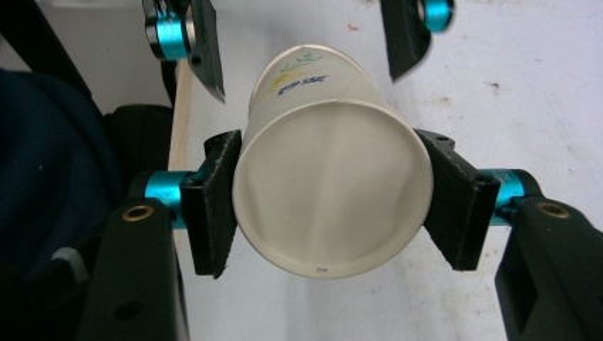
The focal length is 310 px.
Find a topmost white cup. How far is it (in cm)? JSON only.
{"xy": [333, 179], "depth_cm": 8.5}
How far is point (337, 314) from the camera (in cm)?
18.2
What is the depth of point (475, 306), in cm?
18.6
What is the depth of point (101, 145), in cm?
29.0
